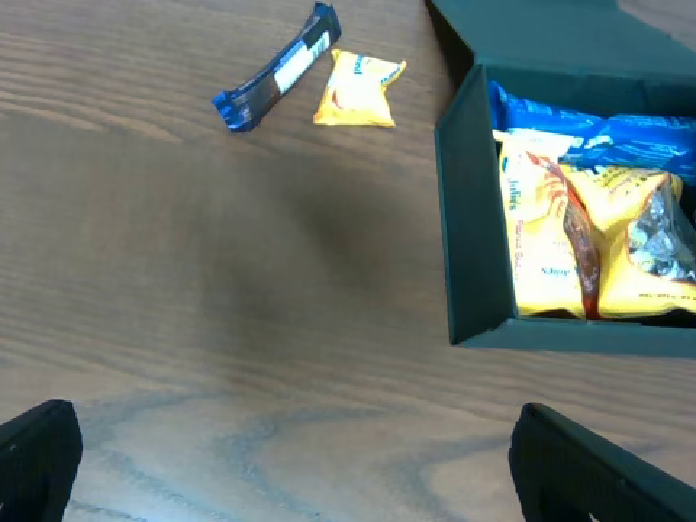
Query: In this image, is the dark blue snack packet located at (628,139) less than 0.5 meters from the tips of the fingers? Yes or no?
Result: Yes.
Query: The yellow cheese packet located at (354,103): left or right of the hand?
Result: Right.
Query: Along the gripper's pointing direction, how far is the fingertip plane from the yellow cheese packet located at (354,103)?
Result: Around 0.31 meters.
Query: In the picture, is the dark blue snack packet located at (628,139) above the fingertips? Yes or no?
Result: Yes.
